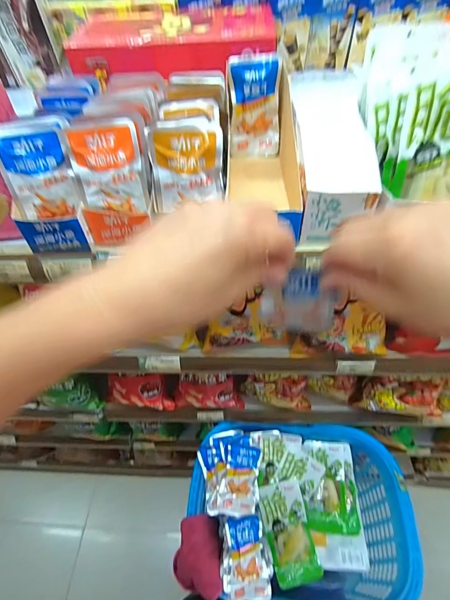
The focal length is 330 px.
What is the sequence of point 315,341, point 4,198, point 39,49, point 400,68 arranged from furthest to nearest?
1. point 39,49
2. point 315,341
3. point 4,198
4. point 400,68

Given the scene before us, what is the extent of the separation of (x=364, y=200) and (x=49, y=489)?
137.6 centimetres

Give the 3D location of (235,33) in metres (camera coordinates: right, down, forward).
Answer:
(0.017, -0.422, 0.511)

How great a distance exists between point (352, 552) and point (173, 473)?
803 millimetres

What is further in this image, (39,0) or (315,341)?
(39,0)

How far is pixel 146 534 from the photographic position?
1227mm

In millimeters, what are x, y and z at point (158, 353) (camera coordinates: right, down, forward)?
(-111, 87, 555)

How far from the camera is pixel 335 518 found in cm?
66.3

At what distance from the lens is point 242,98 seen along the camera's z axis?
1.447ft

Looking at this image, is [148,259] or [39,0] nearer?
[148,259]

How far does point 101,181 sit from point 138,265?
20.8 cm

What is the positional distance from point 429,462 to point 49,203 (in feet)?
4.364

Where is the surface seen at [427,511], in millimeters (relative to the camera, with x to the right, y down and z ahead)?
(798, 831, 1358)

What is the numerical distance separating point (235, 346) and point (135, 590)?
1.135 m

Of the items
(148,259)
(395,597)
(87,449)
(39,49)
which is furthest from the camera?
(87,449)

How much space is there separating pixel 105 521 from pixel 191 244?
138.5 centimetres

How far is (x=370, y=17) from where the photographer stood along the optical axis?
624 mm

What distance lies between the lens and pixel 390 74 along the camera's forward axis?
1.062 ft

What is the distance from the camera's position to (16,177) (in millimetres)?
338

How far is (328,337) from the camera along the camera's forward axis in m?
0.498

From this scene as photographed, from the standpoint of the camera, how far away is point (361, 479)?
29.83 inches

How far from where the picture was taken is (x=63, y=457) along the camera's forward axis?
3.796ft

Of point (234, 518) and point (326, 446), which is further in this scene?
point (326, 446)
